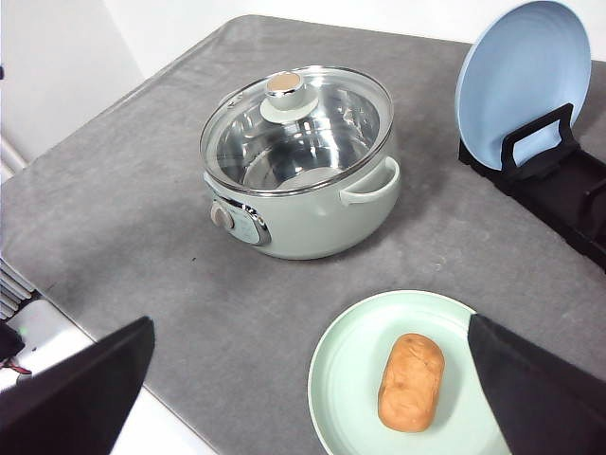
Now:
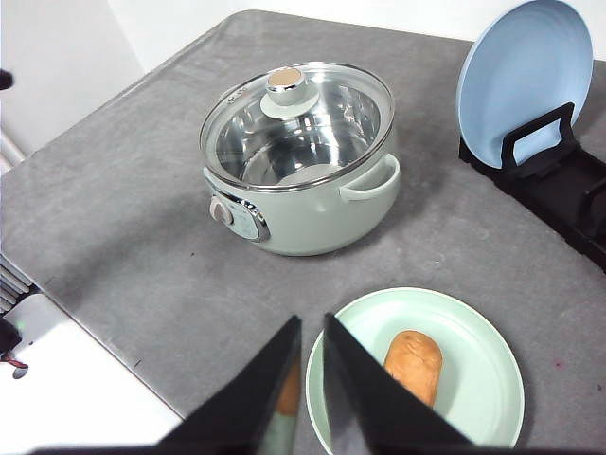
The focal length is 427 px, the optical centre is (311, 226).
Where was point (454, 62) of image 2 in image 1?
[453, 64]
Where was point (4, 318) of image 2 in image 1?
[7, 324]
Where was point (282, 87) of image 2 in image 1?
[281, 92]
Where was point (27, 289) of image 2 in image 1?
[29, 295]
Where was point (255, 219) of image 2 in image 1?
[255, 223]
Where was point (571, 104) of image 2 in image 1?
[570, 105]
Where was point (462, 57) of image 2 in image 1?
[461, 59]
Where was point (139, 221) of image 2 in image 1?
[140, 226]
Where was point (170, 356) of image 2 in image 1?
[172, 361]
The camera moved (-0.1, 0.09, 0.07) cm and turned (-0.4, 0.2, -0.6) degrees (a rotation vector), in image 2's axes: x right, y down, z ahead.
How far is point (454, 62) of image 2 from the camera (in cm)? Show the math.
Match in image 1: (453, 64)
Lens distortion: small
Without the rotation = (453, 64) rotated by (0.4, -0.2, 0.6) degrees = (453, 62)
Shift in x = 453 - 454 = -1 px, too small to triangulate
Depth ≈ 76.5 cm
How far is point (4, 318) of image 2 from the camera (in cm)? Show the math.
Match in image 1: (7, 324)
Lens distortion: small
Without the rotation = (7, 324) rotated by (0.4, -0.2, 0.6) degrees = (4, 318)
Shift in x = 4 - 4 = 0 px, too small to triangulate
Depth ≈ 58.1 cm
